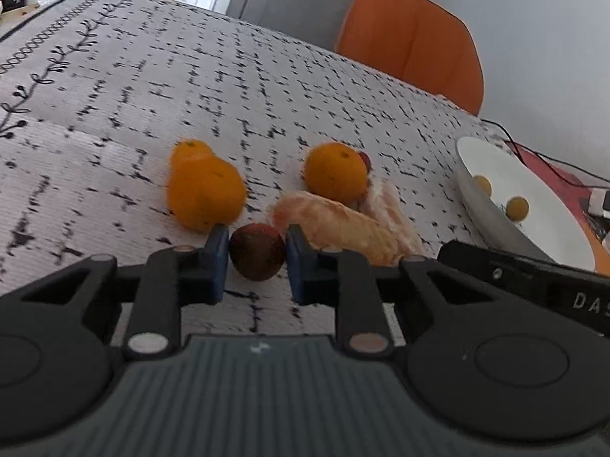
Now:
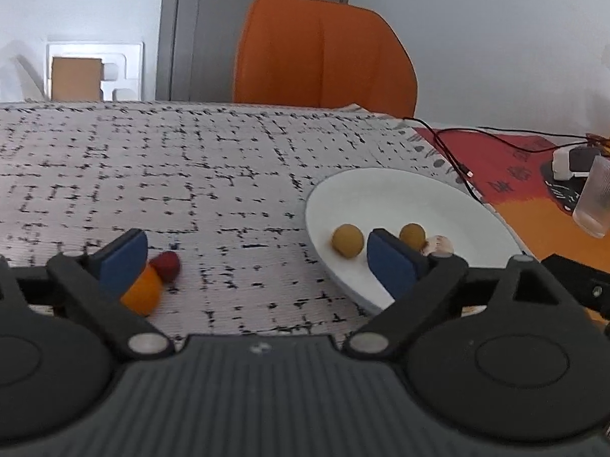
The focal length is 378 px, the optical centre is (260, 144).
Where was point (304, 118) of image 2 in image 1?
[411, 91]
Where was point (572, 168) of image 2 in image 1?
[605, 207]
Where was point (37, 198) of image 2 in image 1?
[203, 78]
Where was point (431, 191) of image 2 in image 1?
[525, 176]
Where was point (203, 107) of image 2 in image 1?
[327, 53]
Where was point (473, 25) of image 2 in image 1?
[538, 62]
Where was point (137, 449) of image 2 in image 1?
on the gripper
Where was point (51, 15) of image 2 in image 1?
out of view
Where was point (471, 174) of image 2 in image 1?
hidden
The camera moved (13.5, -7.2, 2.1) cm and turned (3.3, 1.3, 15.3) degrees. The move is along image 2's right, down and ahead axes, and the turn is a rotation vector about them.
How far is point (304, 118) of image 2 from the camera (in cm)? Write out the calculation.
Same point in image 1: (411, 91)
Lens distortion: too large to triangulate
Estimated depth ≈ 54.9 cm
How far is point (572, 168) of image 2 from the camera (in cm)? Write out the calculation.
Same point in image 1: (605, 207)
Lens distortion: too large to triangulate
Estimated depth ≈ 50.0 cm
